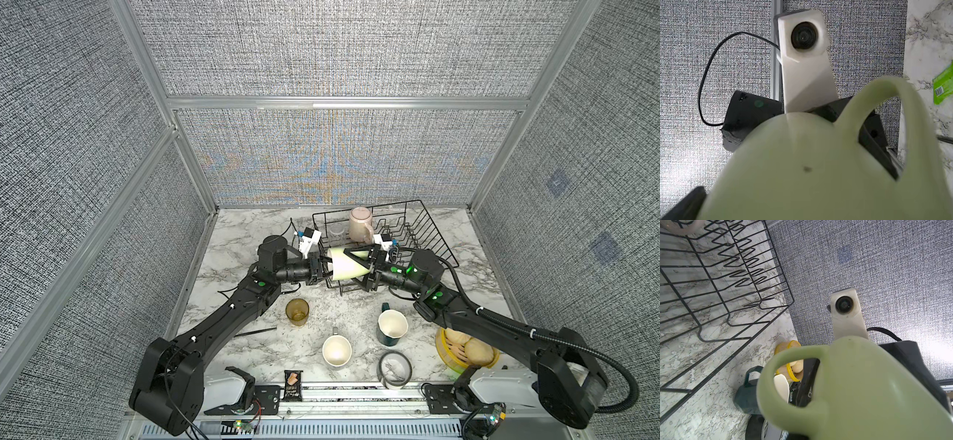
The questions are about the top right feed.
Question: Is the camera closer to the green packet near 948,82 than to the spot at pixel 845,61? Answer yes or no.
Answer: yes

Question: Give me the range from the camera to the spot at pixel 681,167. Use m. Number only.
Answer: 0.739

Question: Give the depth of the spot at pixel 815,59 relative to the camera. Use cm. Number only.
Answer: 16.4

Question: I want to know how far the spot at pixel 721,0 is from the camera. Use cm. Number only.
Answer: 62.1

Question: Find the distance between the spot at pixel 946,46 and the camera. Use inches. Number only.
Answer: 16.6

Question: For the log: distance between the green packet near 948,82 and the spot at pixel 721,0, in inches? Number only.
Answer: 25.3

